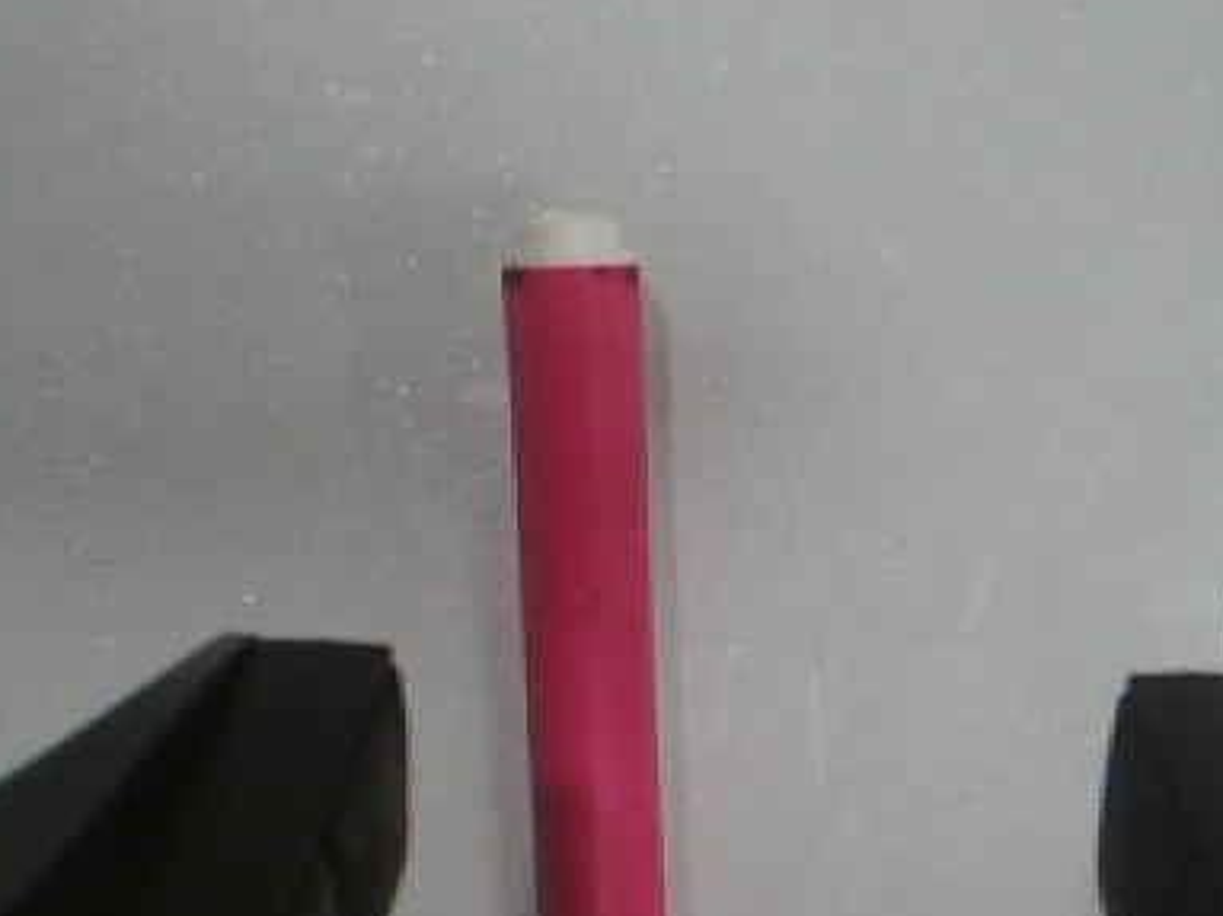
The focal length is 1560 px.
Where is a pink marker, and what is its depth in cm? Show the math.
Pixel: (569, 285)
Edges: (531, 731), (655, 727)
Apparent span = sqrt((655 - 531)**2 + (731 - 727)**2) = 124 px
Real span ~ 1.4 cm
Distance = focal length * real span / apparent span = 1560 * 1.4 / 124 = 17.6 cm
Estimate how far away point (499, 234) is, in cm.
18.6
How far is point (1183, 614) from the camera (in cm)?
19.2
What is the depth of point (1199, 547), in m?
0.191
